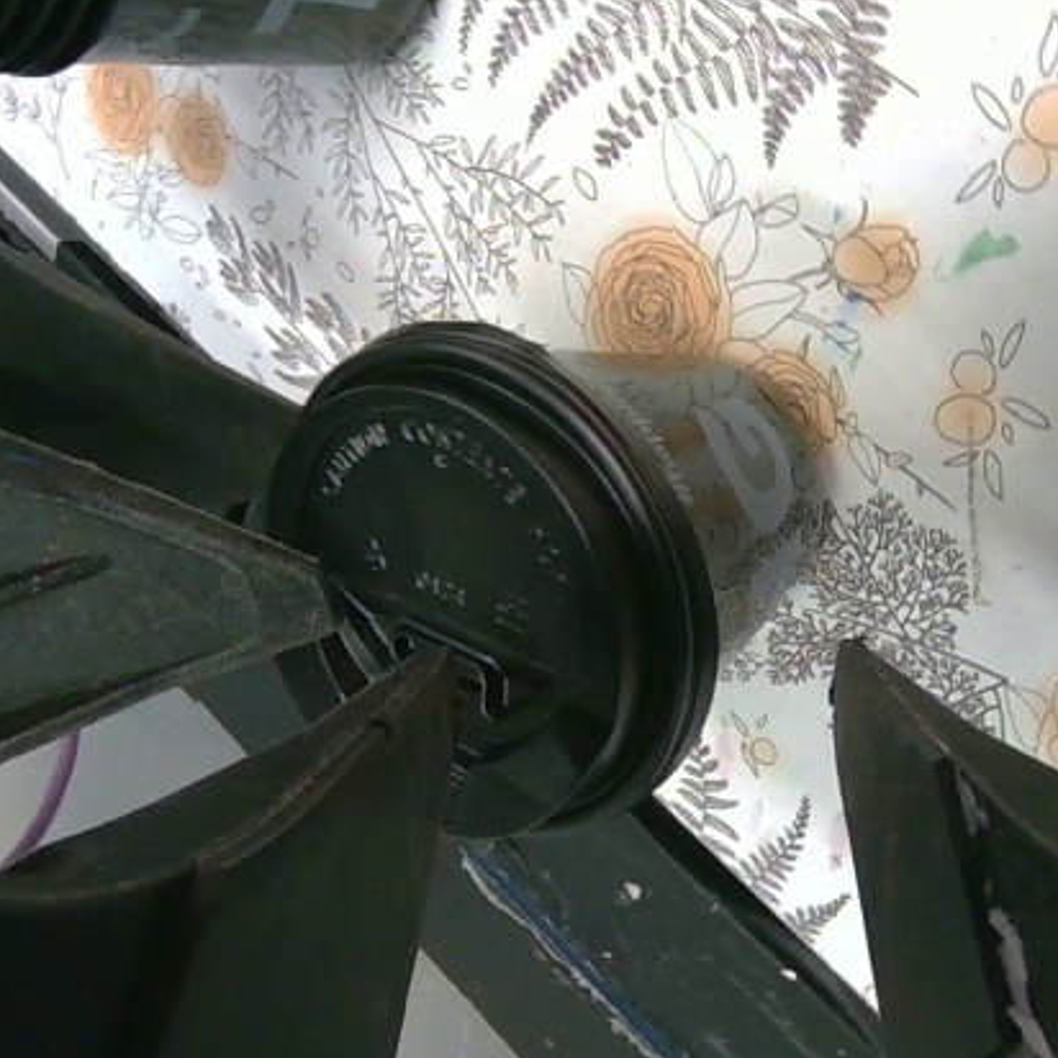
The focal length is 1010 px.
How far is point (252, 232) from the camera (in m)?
0.315
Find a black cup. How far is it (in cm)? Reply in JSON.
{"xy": [581, 522], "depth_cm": 14.7}
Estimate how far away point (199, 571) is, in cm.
15.5
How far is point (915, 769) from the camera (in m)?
0.104
